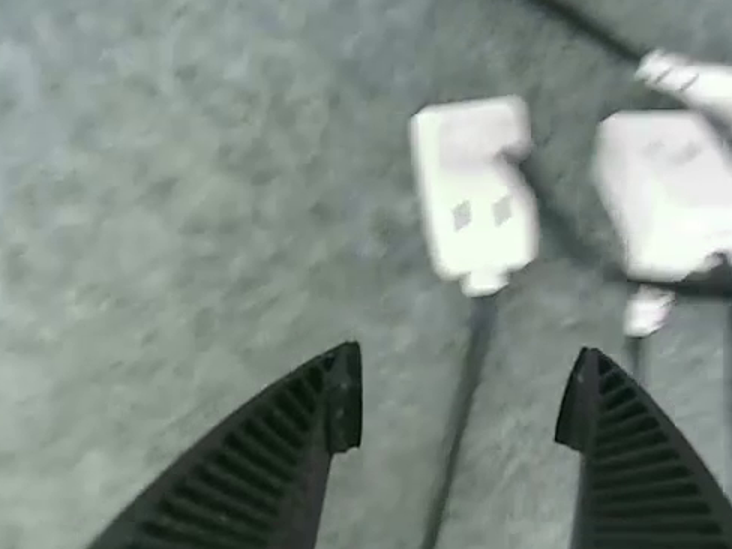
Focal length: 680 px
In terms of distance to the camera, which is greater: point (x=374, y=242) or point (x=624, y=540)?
Point (x=374, y=242).
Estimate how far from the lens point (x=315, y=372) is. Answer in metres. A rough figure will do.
About 0.12 meters.
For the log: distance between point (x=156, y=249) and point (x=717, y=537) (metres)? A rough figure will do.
About 0.17 meters.
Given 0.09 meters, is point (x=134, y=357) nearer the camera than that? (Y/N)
N.
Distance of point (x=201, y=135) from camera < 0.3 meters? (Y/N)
Y.
